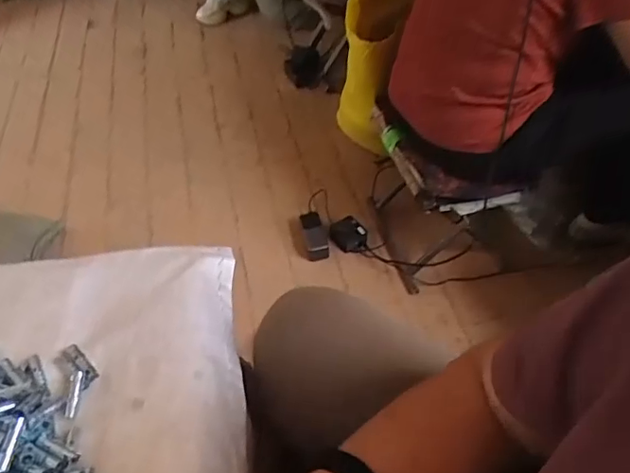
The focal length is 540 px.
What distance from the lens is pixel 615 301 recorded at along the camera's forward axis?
30.1 centimetres

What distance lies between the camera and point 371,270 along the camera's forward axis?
1361 millimetres

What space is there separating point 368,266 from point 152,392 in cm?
91.8

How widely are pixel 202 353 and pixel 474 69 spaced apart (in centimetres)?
70.8

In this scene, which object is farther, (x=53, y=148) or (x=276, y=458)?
(x=53, y=148)

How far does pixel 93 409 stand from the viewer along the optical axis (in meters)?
0.490

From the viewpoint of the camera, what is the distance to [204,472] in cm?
46.7

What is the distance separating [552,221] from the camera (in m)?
1.302

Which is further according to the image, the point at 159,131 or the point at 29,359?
the point at 159,131

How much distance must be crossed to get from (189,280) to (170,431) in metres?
0.175

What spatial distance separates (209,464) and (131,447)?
0.069 meters

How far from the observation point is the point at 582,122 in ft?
3.339

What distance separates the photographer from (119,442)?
46.9cm

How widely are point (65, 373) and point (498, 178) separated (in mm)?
877

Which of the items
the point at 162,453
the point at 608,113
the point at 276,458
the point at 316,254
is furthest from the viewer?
the point at 316,254

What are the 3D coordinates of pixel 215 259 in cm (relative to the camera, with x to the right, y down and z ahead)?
(-11.8, 2.7, 64.0)

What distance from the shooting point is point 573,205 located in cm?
128.0

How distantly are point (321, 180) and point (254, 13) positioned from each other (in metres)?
0.742

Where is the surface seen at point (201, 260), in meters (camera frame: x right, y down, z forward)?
(-0.133, 0.028, 0.633)

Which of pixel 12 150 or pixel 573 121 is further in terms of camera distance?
pixel 12 150

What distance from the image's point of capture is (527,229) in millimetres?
1366

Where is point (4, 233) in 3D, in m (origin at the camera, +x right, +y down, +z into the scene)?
(-0.705, -0.008, 1.230)

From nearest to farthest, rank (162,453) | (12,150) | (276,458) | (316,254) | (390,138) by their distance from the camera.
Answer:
1. (162,453)
2. (276,458)
3. (390,138)
4. (316,254)
5. (12,150)
